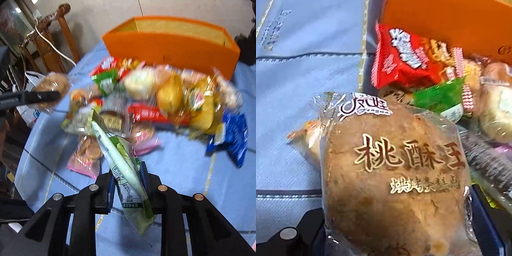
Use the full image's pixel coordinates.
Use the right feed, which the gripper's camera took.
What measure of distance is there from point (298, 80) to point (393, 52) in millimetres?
110

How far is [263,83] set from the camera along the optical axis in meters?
0.233

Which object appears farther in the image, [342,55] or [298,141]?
[342,55]

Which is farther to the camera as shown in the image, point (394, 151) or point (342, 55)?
point (342, 55)

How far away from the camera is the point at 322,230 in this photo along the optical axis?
0.268 feet

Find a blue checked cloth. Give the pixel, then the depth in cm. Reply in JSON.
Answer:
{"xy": [270, 117], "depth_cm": 21.9}

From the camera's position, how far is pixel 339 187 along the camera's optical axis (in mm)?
86

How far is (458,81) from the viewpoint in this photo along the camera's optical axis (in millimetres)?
209

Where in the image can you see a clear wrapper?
[394,185]

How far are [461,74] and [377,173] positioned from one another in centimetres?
21.2

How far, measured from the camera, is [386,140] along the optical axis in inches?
3.86

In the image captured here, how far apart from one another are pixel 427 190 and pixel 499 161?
0.113 metres

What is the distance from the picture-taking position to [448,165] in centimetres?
10.4

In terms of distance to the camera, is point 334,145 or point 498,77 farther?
point 498,77

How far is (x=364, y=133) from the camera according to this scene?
0.098m

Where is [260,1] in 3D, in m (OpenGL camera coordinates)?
(-0.199, 0.197, -0.287)

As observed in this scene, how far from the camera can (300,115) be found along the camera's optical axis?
22.6 centimetres

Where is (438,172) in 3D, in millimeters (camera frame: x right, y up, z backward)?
(24, -20, -100)

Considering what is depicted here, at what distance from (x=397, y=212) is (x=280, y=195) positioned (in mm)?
148
